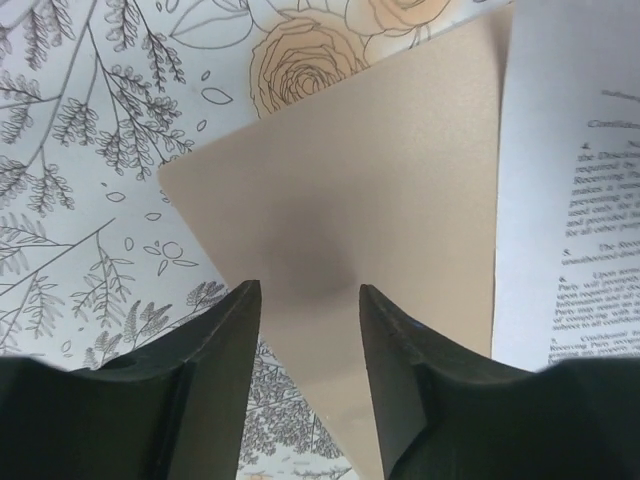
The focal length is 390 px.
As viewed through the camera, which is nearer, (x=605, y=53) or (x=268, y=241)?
(x=605, y=53)

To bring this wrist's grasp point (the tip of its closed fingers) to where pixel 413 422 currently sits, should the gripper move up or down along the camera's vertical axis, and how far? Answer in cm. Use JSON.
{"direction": "down", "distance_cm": 1.7}

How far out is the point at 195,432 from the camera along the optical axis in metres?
0.075

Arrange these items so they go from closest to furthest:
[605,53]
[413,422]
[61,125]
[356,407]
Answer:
[413,422] → [605,53] → [61,125] → [356,407]

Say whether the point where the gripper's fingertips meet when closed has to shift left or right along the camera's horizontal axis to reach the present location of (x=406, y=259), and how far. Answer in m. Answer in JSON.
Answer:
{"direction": "right", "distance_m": 0.039}

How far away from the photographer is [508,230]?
146 mm

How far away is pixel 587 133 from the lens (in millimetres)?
126

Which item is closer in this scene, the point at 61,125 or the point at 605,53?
the point at 605,53

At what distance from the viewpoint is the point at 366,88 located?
0.124m

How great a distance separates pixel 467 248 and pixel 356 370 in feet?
0.262

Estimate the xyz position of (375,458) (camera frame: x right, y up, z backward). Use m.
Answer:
(0.036, -0.123, -0.223)

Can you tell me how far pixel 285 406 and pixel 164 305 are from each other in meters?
0.083

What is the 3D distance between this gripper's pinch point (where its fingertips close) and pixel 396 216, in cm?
4.3

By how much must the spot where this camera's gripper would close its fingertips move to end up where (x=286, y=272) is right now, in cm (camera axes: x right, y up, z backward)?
(-0.9, 0.6, -1.2)

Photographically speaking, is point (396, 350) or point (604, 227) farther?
point (604, 227)

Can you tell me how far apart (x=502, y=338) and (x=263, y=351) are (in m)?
0.108

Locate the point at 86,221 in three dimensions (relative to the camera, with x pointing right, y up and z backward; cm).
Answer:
(-8.9, 0.9, -15.4)

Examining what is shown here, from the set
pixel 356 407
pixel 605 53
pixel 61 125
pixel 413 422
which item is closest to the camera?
pixel 413 422

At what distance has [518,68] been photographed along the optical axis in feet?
0.388

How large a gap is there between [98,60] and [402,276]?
0.132 meters

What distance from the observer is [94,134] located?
0.447 feet

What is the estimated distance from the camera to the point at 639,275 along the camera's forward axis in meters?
0.152

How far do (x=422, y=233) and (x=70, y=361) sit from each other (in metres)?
0.182

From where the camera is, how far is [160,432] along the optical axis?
0.059m

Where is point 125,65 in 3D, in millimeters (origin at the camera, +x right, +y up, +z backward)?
(-60, 57, -124)

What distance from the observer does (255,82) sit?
0.125m

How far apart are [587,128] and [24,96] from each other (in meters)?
0.187
